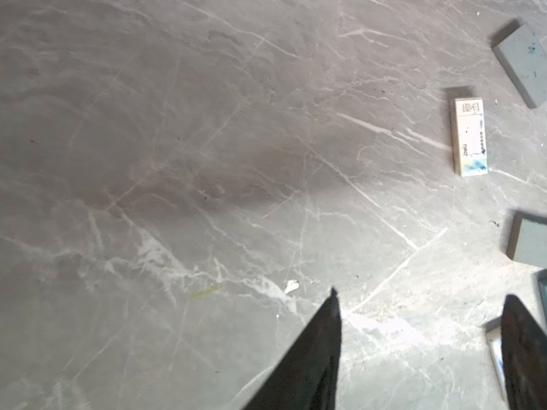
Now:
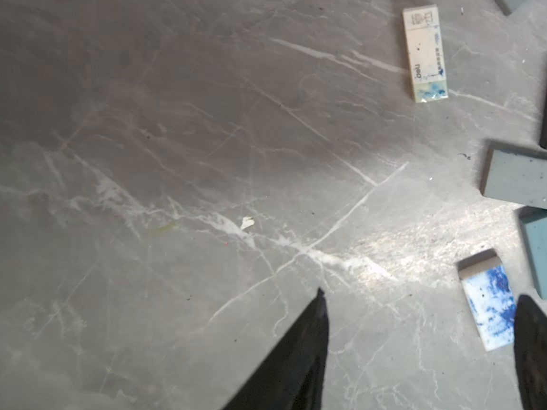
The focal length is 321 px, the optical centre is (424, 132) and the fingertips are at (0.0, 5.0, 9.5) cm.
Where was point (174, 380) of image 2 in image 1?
out of view
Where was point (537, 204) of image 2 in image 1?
out of view
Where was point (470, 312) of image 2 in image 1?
[496, 375]
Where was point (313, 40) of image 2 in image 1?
[373, 117]
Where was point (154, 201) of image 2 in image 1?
[199, 263]
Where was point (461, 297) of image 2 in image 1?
[488, 359]
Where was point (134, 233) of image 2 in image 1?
[170, 298]
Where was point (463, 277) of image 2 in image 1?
[491, 338]
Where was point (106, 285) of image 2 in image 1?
[125, 359]
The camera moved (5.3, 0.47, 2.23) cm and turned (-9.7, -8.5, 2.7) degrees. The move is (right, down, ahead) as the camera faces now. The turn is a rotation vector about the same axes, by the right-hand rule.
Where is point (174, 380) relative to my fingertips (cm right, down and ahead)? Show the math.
Match in image 1: out of view, so can't triangulate
Estimated depth ≈ 18.1 cm
Right of the camera ≈ -14.1 cm
Down from the camera ≈ 13.2 cm
Offset = (right, down, depth) - fingertips = (-14.1, 13.2, 18.1) - (0.0, 5.0, 9.5) = (-14.1, 8.2, 8.6) cm
If I closed now, would that point be between the fingertips? no
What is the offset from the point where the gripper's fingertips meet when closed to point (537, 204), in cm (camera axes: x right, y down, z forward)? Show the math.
Match in image 1: out of view, so can't triangulate
Estimated depth ≈ 17.1 cm
Right of the camera ≈ 6.0 cm
Down from the camera ≈ 3.6 cm
Offset = (right, down, depth) - fingertips = (6.0, 3.6, 17.1) - (0.0, 5.0, 9.5) = (6.0, -1.4, 7.6) cm
If I closed now, would that point be between the fingertips? no
